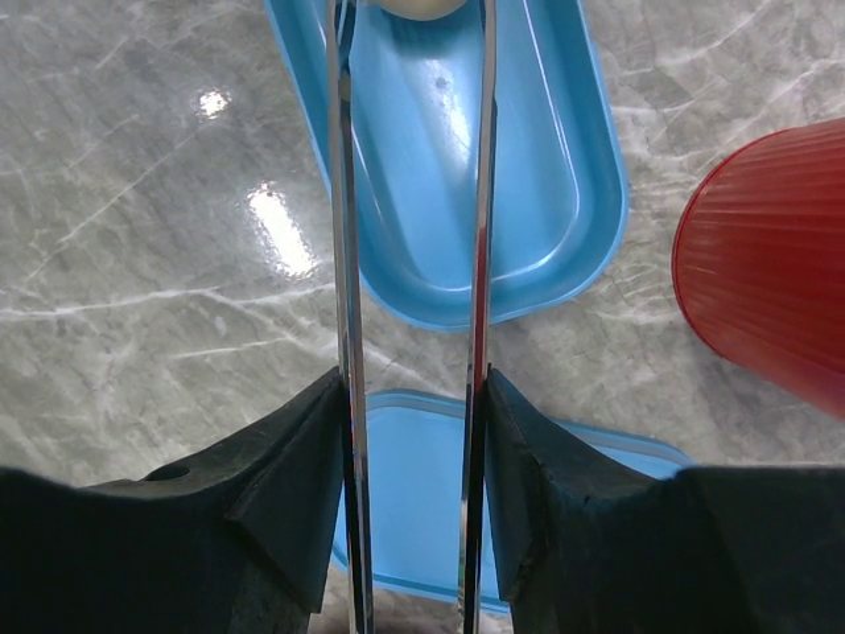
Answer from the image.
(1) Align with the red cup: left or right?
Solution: right
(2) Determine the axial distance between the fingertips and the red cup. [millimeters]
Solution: 39
